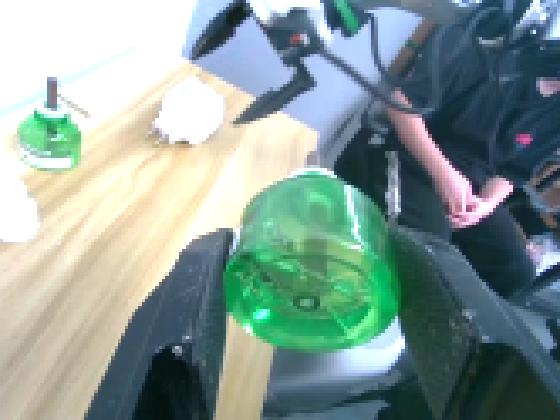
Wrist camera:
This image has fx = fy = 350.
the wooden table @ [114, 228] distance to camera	11.4 inches
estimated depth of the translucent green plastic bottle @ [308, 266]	3.2 inches
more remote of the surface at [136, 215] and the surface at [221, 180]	The surface at [221, 180]
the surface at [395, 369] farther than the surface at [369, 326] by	10.2 inches
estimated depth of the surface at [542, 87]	34.4 inches
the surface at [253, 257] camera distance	3.2 inches
